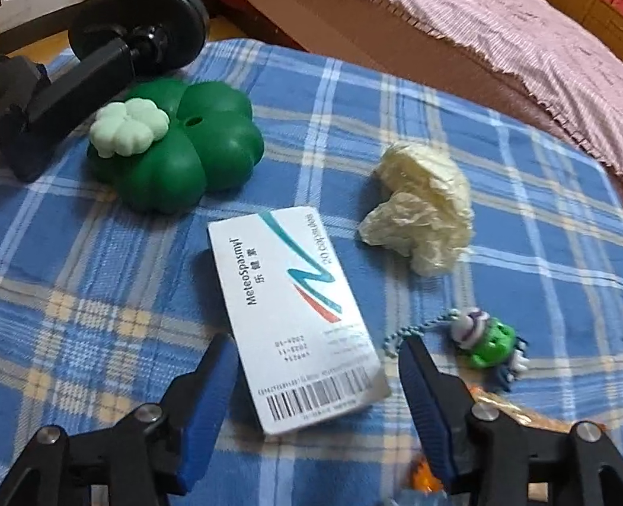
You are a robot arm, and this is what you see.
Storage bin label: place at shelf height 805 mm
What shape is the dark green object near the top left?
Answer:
It has rounded lobes, like a flower or clover.
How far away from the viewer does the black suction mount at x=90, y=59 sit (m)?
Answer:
~0.158 meters
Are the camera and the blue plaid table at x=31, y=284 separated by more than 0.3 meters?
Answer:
no
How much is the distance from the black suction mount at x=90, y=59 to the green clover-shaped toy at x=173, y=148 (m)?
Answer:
~0.088 meters
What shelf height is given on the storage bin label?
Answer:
805 mm
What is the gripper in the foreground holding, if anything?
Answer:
Nothing; its jaws are open
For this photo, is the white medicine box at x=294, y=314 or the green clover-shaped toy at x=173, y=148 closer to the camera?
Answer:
the white medicine box
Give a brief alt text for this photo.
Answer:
Robot gripper above items on plaid cloth
